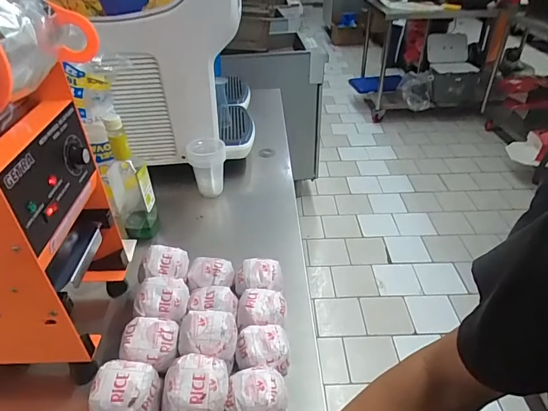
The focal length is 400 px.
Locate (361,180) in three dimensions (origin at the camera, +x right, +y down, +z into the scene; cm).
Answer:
(42.5, -12.1, 193.8)

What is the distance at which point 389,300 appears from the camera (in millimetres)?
1522

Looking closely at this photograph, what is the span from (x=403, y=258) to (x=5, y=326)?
140.3cm

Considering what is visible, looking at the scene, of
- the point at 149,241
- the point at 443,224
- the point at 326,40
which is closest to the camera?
the point at 149,241

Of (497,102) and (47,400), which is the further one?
(497,102)

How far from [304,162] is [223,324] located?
1342 mm

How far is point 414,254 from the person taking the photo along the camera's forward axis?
1.601 metres

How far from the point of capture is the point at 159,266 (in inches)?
26.37

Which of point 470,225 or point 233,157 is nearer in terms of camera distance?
point 233,157

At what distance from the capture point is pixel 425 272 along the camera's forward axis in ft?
5.037

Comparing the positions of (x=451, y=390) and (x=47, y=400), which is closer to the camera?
(x=451, y=390)

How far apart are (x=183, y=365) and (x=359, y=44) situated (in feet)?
6.795

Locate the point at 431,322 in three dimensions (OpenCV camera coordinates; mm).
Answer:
(560, 417, 1418)

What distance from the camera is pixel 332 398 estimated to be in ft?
4.443

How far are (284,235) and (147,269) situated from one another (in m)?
0.456

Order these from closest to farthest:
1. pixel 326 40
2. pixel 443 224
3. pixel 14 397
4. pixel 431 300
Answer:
pixel 14 397 → pixel 431 300 → pixel 443 224 → pixel 326 40

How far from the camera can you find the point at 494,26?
1.618 metres

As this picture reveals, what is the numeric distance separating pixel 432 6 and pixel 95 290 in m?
1.572

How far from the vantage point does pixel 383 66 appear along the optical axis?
1.879 meters

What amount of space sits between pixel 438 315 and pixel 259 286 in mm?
988

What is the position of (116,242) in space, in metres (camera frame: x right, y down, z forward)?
(-0.267, 0.063, 0.677)

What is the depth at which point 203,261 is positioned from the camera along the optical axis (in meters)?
0.718

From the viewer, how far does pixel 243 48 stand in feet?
4.533
